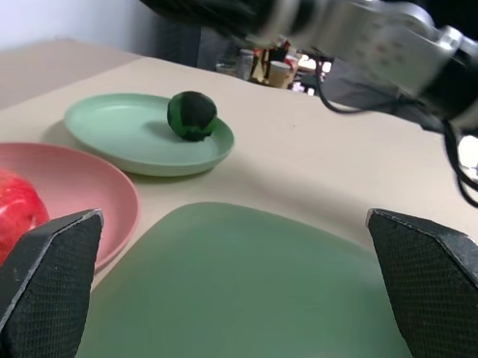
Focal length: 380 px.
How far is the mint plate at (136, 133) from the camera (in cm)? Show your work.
Real size ≈ 19.1 cm
Edges: (65, 124), (233, 146)
Size in pixels = √((233 - 65)² + (146 - 124)²) = 169 px
Depth = focal length × real size / size in pixels = 380 × 19.1 / 169 = 42.9 cm
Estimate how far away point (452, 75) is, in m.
0.28
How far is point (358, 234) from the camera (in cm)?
34.8
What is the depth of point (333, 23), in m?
0.29
